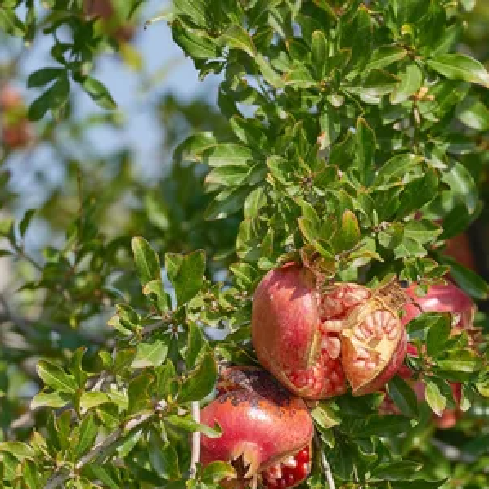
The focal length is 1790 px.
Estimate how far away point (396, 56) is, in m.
1.239
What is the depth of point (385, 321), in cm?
112.4
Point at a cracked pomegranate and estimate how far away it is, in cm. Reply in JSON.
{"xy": [324, 334], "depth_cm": 114.1}
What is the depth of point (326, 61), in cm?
122.5
